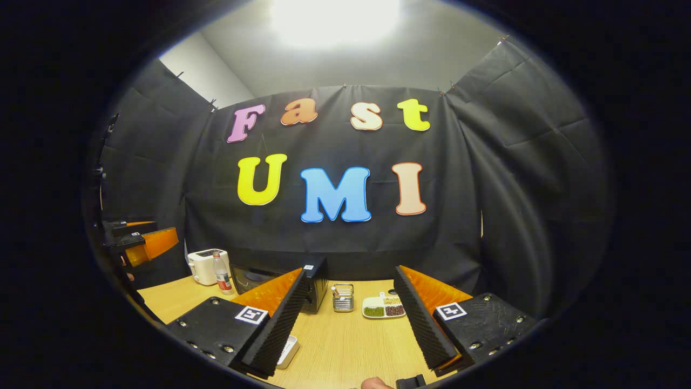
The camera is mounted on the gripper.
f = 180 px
Question: What's the range from the camera to the point at x=359, y=295? I need it in inches. No need to be exact.
Answer: 24 inches

Question: depth from camera for the point at x=377, y=142
I need it in inches. No need to be exact.
Answer: 34 inches

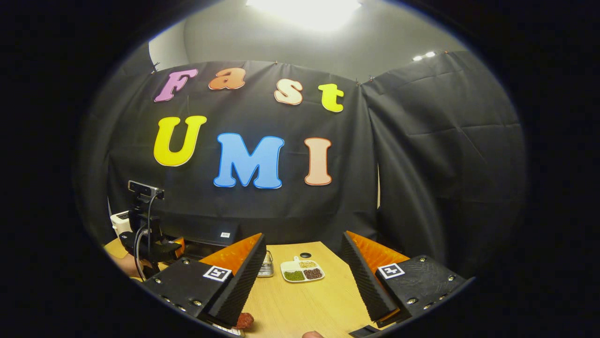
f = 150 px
Question: What's the range from the camera to the point at x=227, y=70? I need it in inches. No need to be exact.
Answer: 27 inches

Question: depth from camera for the point at x=259, y=282
I need it in inches. No need to be exact.
Answer: 14 inches

